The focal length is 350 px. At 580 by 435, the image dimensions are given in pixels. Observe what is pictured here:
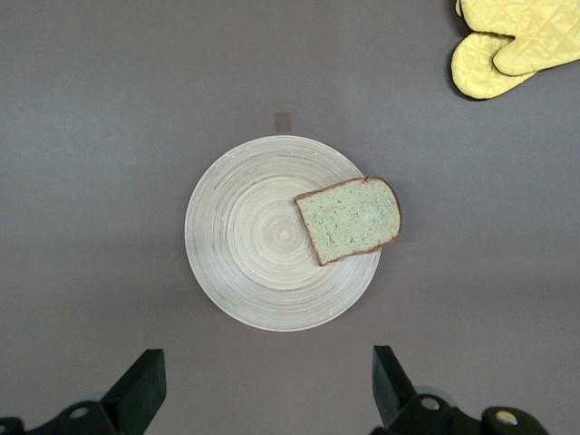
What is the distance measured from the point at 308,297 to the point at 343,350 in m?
0.120

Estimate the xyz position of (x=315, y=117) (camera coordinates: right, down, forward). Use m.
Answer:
(0.036, -0.164, 0.551)

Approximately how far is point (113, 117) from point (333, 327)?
49.3cm

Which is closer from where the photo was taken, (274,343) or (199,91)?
(199,91)

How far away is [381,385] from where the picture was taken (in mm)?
134

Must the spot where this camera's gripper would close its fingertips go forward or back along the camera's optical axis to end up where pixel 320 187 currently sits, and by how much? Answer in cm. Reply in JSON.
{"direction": "forward", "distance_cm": 37.8}

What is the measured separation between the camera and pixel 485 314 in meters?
0.581

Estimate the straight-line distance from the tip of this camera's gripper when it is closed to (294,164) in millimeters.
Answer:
397

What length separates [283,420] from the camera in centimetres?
61.0

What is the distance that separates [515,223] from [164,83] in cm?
60.0

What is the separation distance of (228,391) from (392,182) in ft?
1.474

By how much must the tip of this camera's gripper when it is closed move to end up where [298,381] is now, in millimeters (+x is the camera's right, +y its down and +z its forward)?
(20, 214, 438)

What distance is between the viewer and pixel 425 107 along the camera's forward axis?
1.787 feet

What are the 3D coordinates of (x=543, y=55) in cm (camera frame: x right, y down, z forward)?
(36.2, -24.0, 50.4)

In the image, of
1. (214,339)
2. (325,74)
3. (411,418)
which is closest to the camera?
(411,418)

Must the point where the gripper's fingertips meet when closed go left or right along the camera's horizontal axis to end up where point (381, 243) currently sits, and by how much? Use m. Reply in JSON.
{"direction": "right", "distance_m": 0.139}

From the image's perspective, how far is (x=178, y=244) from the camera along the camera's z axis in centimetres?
57.8

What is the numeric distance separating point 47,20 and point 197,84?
24.6 centimetres

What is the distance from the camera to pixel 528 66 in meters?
0.507

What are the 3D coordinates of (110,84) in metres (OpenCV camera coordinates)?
(-0.286, -0.214, 0.546)

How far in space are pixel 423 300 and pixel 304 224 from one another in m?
0.240

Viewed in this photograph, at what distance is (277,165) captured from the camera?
53.5cm

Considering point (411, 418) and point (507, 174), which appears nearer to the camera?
point (411, 418)

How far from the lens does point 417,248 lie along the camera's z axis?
572mm

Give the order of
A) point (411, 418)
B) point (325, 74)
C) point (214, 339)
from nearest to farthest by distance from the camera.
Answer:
point (411, 418) < point (325, 74) < point (214, 339)

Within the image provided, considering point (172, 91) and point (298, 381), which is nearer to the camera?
point (172, 91)

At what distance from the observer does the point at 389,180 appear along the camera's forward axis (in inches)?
22.07
